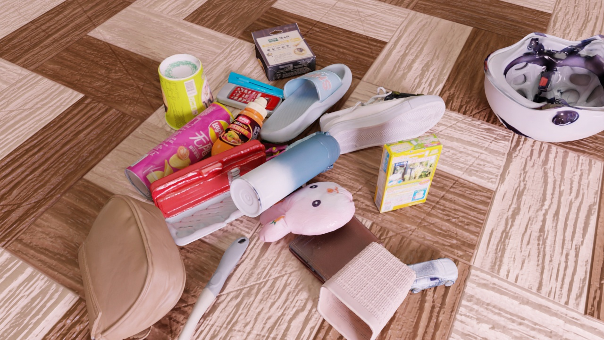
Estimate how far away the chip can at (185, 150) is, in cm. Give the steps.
Edge pixels: (134, 187), (230, 112)
Real span across the view ≈ 22.2 cm
Span in the image = √((230 - 134)² + (187 - 112)²) = 122 px
Focal length ≈ 430 px
Depth = focal length · real span / span in the image = 430 · 22.2 / 122 = 78.2 cm
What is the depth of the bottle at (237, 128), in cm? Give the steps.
Edge pixels: (262, 97), (212, 155)
Real span across the view ≈ 14.1 cm
Span in the image = √((262 - 212)² + (155 - 97)²) = 77 px
Depth = focal length · real span / span in the image = 430 · 14.1 / 77 = 78.7 cm
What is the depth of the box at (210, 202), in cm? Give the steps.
Edge pixels: (156, 206), (266, 156)
Real span across the view ≈ 19.9 cm
Span in the image = √((266 - 156)² + (206 - 156)²) = 121 px
Depth = focal length · real span / span in the image = 430 · 19.9 / 121 = 70.7 cm
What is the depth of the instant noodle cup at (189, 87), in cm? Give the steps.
Edge pixels: (171, 55), (192, 119)
Real span across the view ≈ 13.1 cm
Span in the image = √((192 - 171)² + (119 - 55)²) = 67 px
Depth = focal length · real span / span in the image = 430 · 13.1 / 67 = 84.1 cm
